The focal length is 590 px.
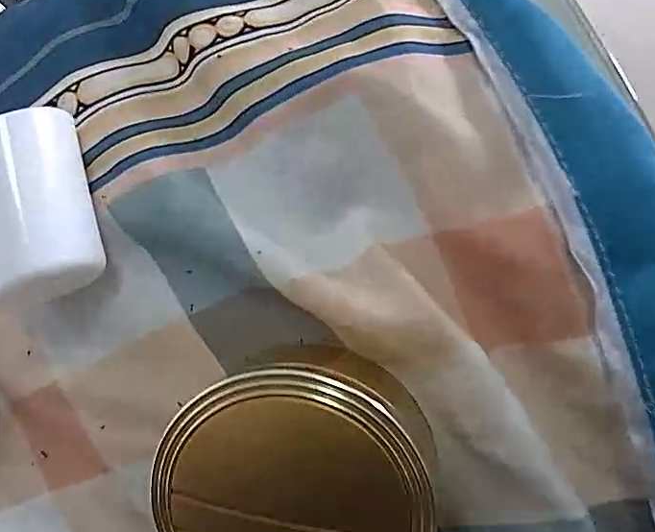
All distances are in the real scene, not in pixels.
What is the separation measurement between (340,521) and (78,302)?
8.9cm

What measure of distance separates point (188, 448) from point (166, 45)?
4.01 inches

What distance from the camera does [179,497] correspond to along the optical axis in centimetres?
11.6

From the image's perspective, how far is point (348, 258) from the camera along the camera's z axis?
13.0cm

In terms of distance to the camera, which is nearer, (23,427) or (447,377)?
(447,377)

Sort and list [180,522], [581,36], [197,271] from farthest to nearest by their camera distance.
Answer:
[581,36] > [197,271] > [180,522]

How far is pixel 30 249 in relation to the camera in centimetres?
12.3

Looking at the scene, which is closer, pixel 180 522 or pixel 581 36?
pixel 180 522

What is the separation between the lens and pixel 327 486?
110mm

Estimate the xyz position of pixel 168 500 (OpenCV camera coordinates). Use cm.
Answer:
(-3.5, 4.9, 11.7)

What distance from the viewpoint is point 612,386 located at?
11.5cm

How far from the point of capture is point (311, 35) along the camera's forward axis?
136 mm

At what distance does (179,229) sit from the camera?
0.462 feet

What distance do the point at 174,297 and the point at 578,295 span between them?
0.306ft

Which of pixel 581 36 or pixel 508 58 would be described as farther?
pixel 581 36

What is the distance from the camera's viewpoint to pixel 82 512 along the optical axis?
0.147 metres

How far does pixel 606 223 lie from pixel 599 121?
0.93 inches

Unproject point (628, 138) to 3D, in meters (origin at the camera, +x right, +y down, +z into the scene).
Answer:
(0.065, -0.031, 0.118)

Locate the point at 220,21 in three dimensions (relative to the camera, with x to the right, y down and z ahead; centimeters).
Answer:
(-2.7, -6.4, 14.3)

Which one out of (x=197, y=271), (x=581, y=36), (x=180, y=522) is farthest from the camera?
(x=581, y=36)

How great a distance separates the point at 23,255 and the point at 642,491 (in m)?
0.149

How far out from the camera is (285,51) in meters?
0.136

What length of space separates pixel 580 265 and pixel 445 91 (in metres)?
0.048
